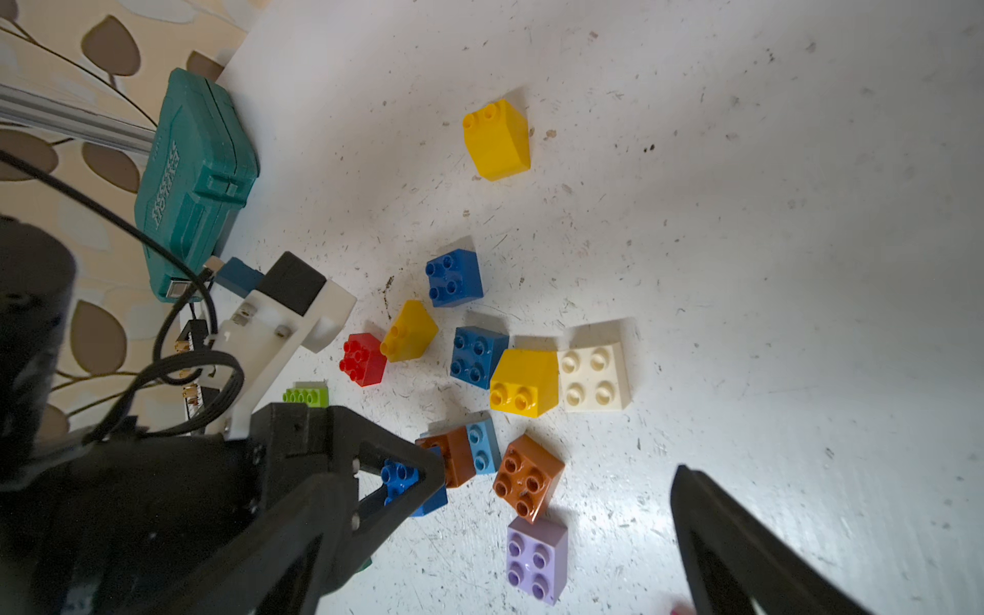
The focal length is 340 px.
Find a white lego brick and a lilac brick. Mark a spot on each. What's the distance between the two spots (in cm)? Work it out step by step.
White lego brick: pixel (592, 368), depth ≈ 18.1 cm
Lilac brick: pixel (534, 543), depth ≈ 19.9 cm
Gap in the image plane ≈ 10.2 cm
Depth gap = 19.9 - 18.1 = 1.8 cm
Total distance = √(gap in the image plane² + depth gap²) = √(10.2² + 1.8²) = 10.4 cm
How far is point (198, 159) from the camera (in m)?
0.395
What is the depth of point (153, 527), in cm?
13.1
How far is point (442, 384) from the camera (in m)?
0.265
